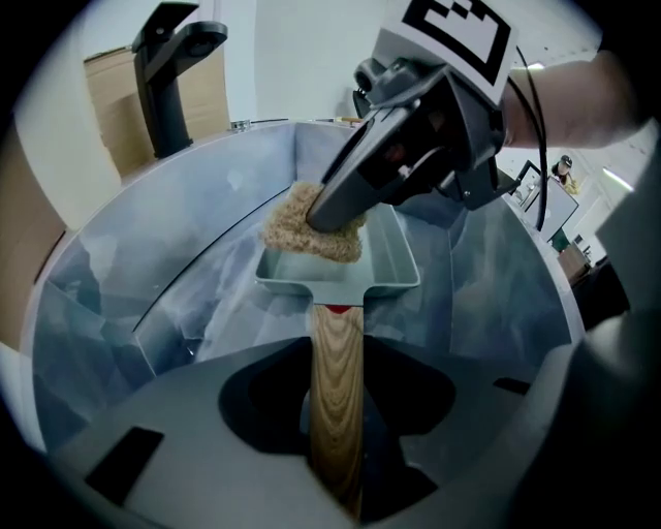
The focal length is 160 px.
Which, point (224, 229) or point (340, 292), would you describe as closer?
point (340, 292)

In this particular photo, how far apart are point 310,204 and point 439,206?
245mm

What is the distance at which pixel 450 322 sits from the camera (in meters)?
0.151

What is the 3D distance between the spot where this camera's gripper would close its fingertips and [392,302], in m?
0.082

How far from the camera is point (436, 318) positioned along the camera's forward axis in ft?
0.508

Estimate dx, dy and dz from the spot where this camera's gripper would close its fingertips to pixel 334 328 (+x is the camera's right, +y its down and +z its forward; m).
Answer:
(-0.007, -0.007, -0.005)

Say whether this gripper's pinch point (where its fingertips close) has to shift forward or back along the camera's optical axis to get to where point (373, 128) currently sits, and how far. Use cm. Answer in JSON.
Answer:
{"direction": "back", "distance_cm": 3.3}

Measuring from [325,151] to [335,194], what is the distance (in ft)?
0.768

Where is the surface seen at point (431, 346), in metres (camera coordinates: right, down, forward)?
(0.102, 0.088, 0.136)

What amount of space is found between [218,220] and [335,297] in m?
0.208

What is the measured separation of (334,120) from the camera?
34.54 inches

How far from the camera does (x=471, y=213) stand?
189 mm

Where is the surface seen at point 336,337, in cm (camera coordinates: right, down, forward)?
(0.2, 5.1, 10.0)

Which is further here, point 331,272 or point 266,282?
point 331,272

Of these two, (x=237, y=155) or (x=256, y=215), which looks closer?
(x=237, y=155)

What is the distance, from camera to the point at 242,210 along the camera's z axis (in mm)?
230

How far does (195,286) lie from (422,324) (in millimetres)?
276

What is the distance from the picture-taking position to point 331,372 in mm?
85

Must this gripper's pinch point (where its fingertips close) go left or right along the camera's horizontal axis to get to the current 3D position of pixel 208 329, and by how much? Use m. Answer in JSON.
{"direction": "left", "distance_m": 0.141}

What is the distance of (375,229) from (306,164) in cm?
20.5

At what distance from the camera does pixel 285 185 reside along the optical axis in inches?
11.89

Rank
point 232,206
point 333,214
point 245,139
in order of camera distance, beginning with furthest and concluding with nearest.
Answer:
point 232,206
point 245,139
point 333,214

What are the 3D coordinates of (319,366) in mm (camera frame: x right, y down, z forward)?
(-9, 67, 89)

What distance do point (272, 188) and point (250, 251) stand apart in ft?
0.474

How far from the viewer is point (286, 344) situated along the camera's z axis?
0.080 m

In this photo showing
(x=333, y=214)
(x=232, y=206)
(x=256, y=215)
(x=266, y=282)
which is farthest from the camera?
(x=256, y=215)

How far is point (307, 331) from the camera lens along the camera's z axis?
0.144 m
